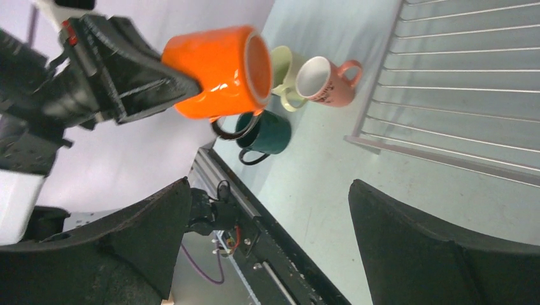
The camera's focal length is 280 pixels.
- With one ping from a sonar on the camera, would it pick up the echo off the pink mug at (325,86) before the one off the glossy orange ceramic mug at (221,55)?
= no
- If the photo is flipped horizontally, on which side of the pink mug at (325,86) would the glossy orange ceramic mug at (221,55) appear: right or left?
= right
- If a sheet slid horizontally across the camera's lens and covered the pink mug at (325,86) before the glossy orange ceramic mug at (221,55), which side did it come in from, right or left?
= right
